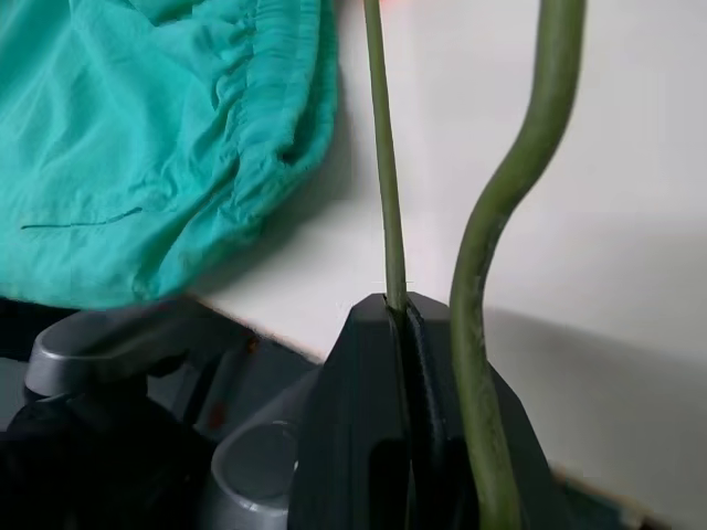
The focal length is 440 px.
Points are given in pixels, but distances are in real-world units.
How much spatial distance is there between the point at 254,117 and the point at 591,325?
5.14 inches

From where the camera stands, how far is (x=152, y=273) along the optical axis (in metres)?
0.166

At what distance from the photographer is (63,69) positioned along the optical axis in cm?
25.6

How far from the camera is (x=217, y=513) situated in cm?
27.2

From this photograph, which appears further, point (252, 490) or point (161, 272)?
point (252, 490)

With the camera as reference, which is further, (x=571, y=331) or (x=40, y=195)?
(x=40, y=195)

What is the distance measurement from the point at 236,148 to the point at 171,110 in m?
0.068

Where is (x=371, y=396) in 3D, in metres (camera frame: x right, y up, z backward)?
(0.003, -0.019, -0.062)

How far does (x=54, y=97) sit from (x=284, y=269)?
0.202 meters

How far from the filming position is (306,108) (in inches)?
6.48

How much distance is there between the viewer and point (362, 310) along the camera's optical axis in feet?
0.274

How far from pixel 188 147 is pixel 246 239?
0.166ft

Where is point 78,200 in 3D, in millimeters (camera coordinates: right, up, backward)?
(-135, 33, -217)

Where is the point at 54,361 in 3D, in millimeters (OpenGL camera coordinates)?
(-233, -76, -343)

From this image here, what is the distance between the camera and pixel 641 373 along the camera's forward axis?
0.370 feet

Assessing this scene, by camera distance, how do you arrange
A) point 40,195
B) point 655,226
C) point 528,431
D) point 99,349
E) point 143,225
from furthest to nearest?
point 99,349 → point 40,195 → point 143,225 → point 655,226 → point 528,431

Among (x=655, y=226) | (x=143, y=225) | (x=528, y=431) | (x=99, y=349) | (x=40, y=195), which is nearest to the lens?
(x=528, y=431)

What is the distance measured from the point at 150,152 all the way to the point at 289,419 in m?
0.208

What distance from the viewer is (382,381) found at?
6.5 centimetres

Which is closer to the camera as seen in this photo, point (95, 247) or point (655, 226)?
point (655, 226)

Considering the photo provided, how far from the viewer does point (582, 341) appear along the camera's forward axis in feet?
0.393

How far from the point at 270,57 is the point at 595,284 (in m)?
0.139

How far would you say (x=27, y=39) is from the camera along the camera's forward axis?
0.900ft
